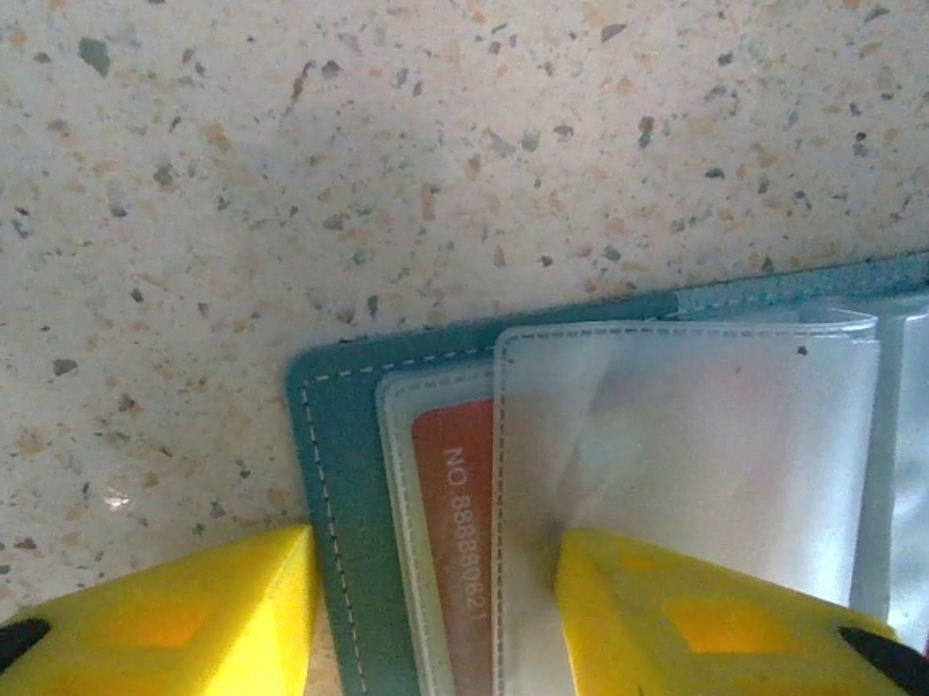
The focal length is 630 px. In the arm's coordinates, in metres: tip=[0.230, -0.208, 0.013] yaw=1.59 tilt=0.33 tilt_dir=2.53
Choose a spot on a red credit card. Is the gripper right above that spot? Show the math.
Red credit card: pixel (451, 435)
Spot straight below the gripper: (437, 552)
Gap right in the picture ≈ 0.002 m
Gap up in the picture ≈ 0.018 m
Picture right, in the arm's axes = (cos(yaw), sin(yaw)) = (cos(1.59), sin(1.59)) = (-0.019, 1.000)
Picture up, in the arm's axes = (-sin(yaw), cos(yaw)) = (-1.000, -0.019)
Move = gap right × picture right + gap up × picture up = 0.002 × (-0.019, 1.000) + 0.018 × (-1.000, -0.019) = (-0.018, 0.002) m
Goal = tip + move = (0.230, -0.208) + (-0.018, 0.002) = (0.212, -0.206) m
Distance to move = √((-0.018)² + 0.002²) = 0.018 m
Lined up (within 0.02 m)? 0.018 < 0.02, so yes
